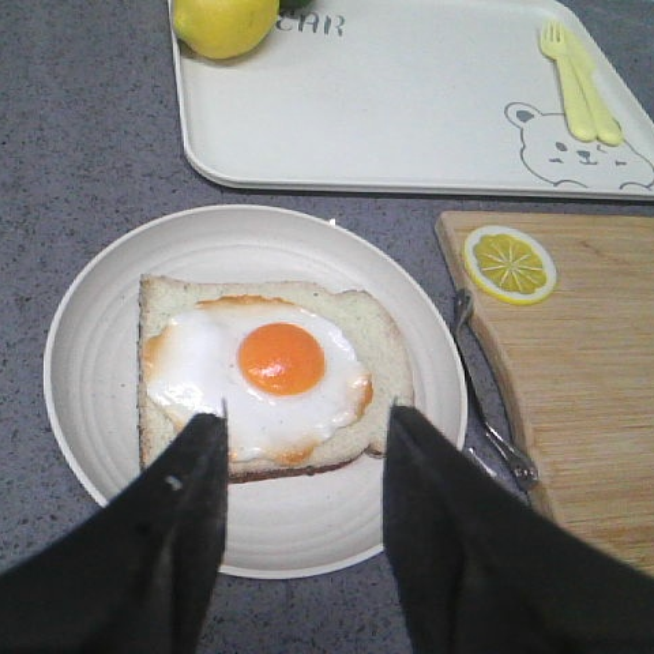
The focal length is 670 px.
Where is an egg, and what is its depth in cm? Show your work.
Location: (267, 360)
Edge pixels: (194, 307), (318, 445)
Apparent size = sqrt((318 - 194)^2 + (445 - 307)^2) = 186 px
True size ≈ 8.9 cm
Depth = focal length * true size / apparent size = 670 * 8.9 / 186 = 32.1 cm
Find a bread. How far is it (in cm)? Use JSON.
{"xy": [367, 326], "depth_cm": 35.0}
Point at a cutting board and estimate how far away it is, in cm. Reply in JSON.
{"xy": [616, 371], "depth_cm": 37.6}
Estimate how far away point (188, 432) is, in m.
0.104
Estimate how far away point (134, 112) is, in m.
0.438
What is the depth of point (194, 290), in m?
0.339
